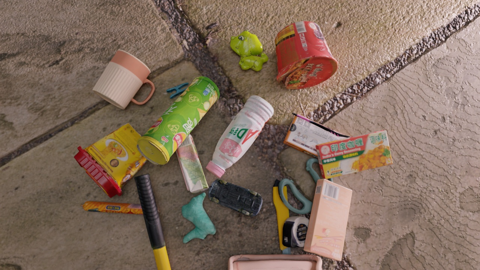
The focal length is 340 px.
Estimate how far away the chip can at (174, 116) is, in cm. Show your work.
Opposite edges: (215, 83), (146, 158)
Real size parallel to the image plane ≈ 21.6 cm
Size in pixels = √((215 - 146)² + (158 - 83)²) = 102 px
Distance from the camera = focal length · real size / size in pixels = 340 · 21.6 / 102 = 72.0 cm
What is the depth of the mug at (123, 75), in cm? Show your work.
Opposite edges: (105, 68), (150, 97)
Real size parallel to the image plane ≈ 12.1 cm
Size in pixels = √((150 - 105)² + (97 - 68)²) = 54 px
Distance from the camera = focal length · real size / size in pixels = 340 · 12.1 / 54 = 76.2 cm
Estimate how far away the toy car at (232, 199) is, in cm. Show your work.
Opposite edges: (209, 187), (261, 207)
Real size parallel to the image plane ≈ 12.1 cm
Size in pixels = √((261 - 209)² + (207 - 187)²) = 56 px
Distance from the camera = focal length · real size / size in pixels = 340 · 12.1 / 56 = 73.5 cm
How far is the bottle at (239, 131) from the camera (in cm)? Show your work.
Opposite edges: (265, 100), (212, 173)
Real size parallel to the image plane ≈ 20.2 cm
Size in pixels = √((265 - 212)² + (173 - 100)²) = 90 px
Distance from the camera = focal length · real size / size in pixels = 340 · 20.2 / 90 = 76.3 cm
